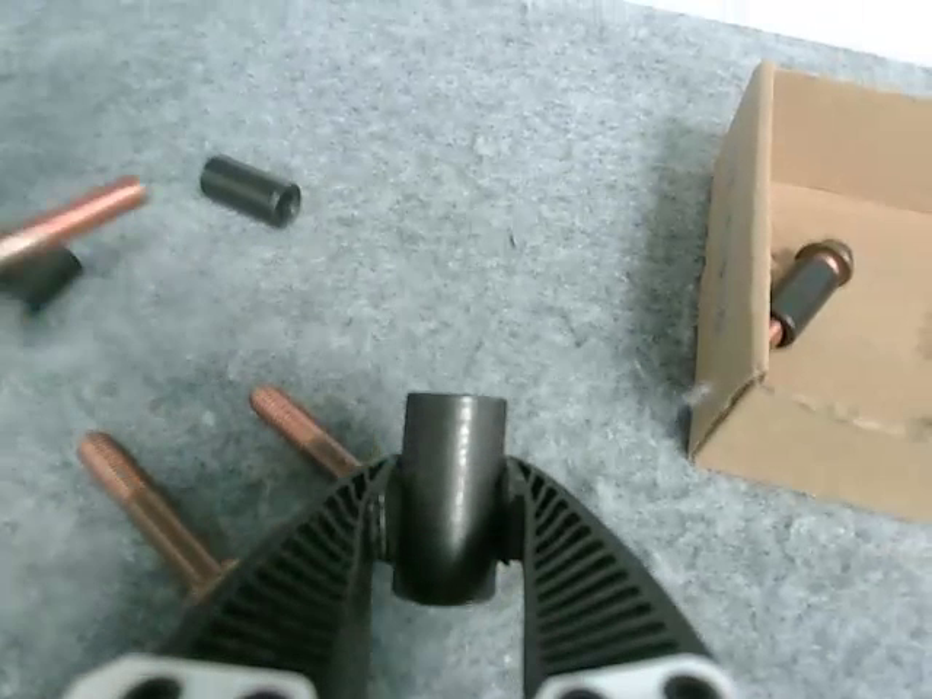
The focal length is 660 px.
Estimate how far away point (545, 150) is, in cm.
29.3
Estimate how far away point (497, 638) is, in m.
0.170
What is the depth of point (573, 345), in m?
0.228
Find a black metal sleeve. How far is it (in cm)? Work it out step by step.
Location: (230, 182)
Opposite edges: (242, 211), (258, 170)
Size in pixels = sqrt((258 - 242)**2 + (211 - 170)**2) = 44 px
True size ~ 1.6 cm
Distance from the camera = focal length * true size / size in pixels = 660 * 1.6 / 44 = 24.0 cm
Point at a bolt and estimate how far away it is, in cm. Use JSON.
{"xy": [127, 484], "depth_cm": 18.0}
